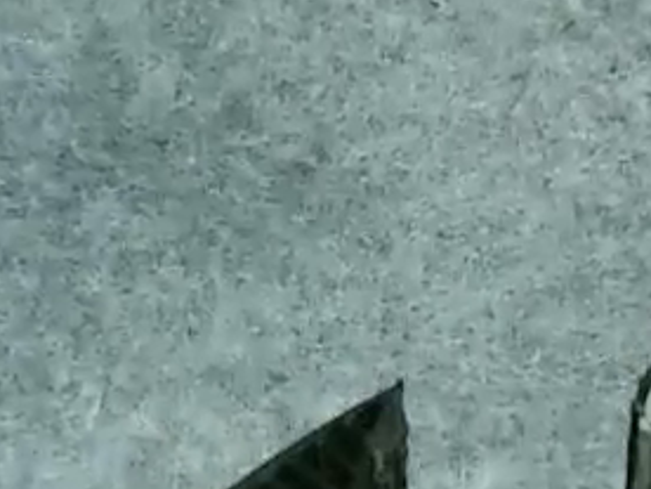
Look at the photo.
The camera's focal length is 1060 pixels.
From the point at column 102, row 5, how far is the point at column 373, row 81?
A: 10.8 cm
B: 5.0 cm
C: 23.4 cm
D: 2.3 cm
B
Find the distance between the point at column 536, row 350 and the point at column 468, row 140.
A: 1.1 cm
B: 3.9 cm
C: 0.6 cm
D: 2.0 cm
B
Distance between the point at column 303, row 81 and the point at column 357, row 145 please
1.5 cm
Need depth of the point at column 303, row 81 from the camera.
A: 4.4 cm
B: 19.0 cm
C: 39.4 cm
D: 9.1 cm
B
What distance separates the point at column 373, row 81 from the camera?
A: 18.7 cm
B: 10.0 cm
A
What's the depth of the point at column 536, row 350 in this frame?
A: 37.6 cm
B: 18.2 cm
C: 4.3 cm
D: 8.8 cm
B
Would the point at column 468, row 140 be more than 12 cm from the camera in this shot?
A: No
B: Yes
B
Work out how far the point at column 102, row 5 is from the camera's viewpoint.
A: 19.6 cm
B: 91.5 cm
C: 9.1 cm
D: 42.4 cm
A
